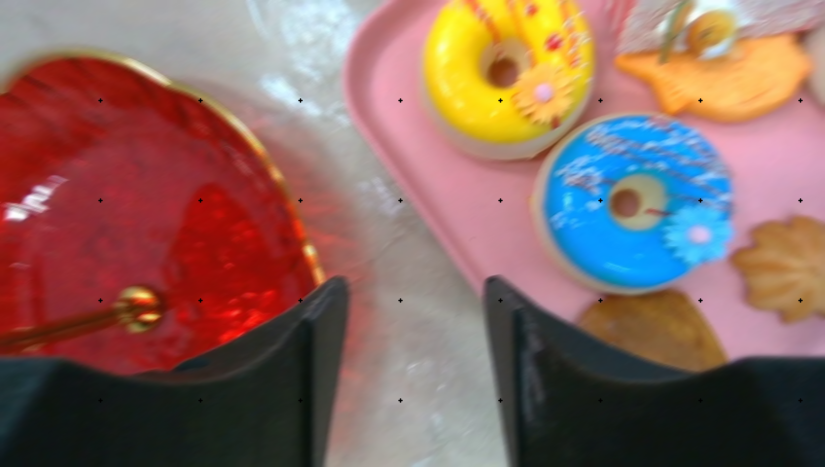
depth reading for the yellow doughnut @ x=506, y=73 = 171 millimeters
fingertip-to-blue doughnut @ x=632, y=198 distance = 90 millimeters
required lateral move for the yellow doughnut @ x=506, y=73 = Right
